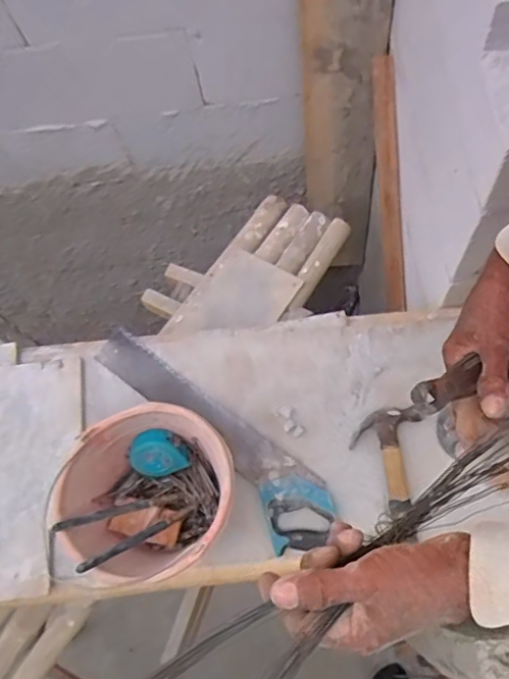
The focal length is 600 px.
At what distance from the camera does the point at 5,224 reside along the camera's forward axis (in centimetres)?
176.5

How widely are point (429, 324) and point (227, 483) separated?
0.463 metres

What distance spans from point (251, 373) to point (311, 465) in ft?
0.615

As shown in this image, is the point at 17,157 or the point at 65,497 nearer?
the point at 65,497

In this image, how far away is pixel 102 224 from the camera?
5.856 ft

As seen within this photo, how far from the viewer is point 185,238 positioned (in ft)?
6.228

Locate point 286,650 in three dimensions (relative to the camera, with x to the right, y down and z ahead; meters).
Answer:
(0.154, 1.433, 2.618)

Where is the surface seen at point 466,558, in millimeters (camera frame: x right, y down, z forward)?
(129, 134, 340)

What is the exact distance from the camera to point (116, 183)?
1641 millimetres

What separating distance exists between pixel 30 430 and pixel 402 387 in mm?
629

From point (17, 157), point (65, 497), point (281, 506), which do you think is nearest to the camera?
point (65, 497)

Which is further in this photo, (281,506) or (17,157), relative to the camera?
(17,157)

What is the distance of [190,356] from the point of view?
1.049 metres

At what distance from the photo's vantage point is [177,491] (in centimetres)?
95.1

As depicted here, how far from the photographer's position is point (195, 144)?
5.079ft

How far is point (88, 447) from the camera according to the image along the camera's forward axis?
88.2cm

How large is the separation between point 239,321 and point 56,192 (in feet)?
2.039

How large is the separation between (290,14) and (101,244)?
894mm

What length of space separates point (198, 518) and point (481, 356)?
588 millimetres

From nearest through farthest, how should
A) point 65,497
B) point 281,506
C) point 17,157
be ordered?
point 65,497, point 281,506, point 17,157

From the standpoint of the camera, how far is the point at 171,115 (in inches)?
57.29

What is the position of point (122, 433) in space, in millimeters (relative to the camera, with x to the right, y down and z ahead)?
(-191, 148, 916)
